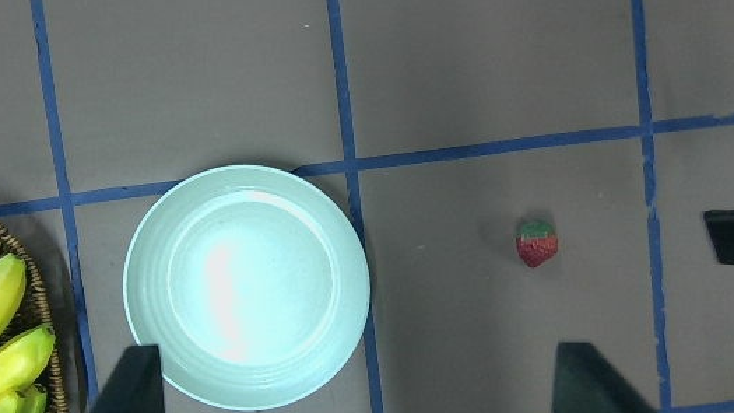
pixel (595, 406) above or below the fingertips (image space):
below
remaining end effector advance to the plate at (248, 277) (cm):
35.9
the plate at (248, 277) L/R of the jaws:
left
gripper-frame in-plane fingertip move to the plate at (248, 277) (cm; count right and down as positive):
[-7.0, 10.3]
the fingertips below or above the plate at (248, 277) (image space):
below
